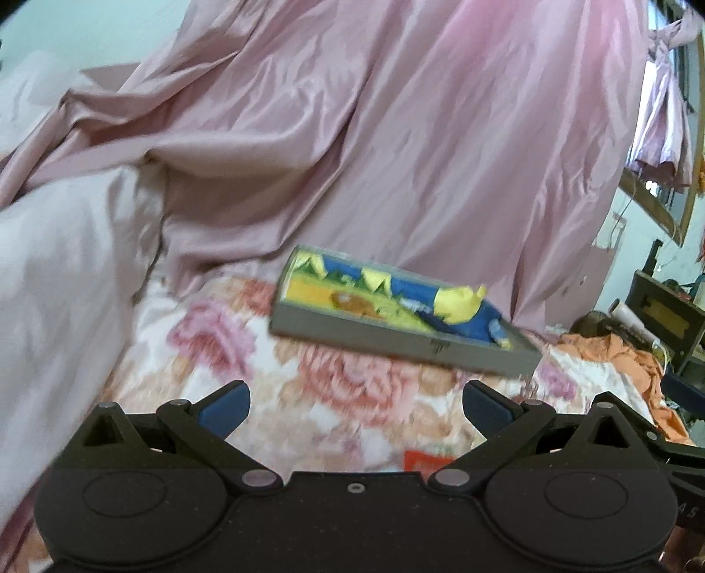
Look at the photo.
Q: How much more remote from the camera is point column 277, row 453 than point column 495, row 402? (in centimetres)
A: 17.9 centimeters
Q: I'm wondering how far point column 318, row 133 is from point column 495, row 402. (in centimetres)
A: 46.5 centimeters
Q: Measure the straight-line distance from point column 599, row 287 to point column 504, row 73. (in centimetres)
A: 80.5 centimeters
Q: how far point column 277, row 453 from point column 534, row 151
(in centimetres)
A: 73.9 centimeters
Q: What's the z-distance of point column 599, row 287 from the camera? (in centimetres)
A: 92.4 centimeters
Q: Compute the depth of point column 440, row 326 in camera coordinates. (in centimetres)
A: 45.9 centimeters
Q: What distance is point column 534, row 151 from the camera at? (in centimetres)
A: 59.7 centimeters
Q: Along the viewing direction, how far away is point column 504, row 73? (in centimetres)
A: 49.8 centimeters
